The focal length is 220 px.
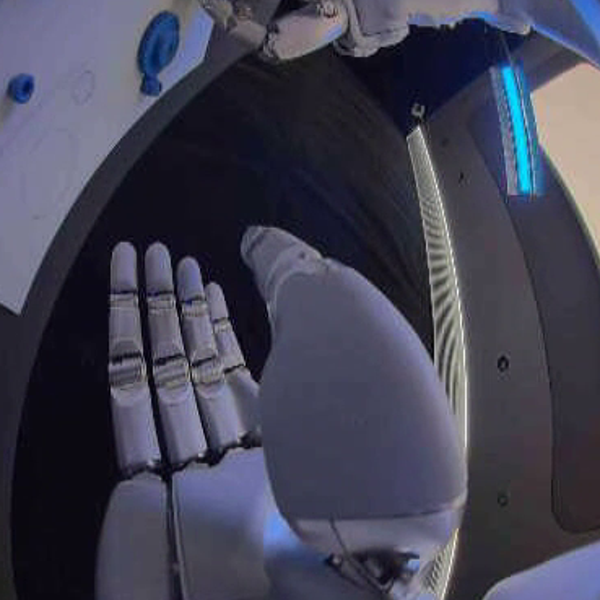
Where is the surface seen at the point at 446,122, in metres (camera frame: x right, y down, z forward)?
(1.903, -1.839, 2.146)

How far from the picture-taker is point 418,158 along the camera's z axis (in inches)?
98.32

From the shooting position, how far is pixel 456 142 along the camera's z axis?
198.5cm

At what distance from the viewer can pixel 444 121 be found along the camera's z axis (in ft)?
7.108

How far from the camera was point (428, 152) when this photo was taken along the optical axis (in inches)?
94.16

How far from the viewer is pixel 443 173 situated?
6.997ft

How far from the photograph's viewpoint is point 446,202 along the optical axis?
2.028 meters

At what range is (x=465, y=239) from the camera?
1.738 m

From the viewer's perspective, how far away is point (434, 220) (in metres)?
2.069

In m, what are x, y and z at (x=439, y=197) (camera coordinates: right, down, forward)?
(1.584, -0.937, 2.115)

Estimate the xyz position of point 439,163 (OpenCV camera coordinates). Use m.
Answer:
(1.712, -1.342, 2.196)

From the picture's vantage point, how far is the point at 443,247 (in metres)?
1.902
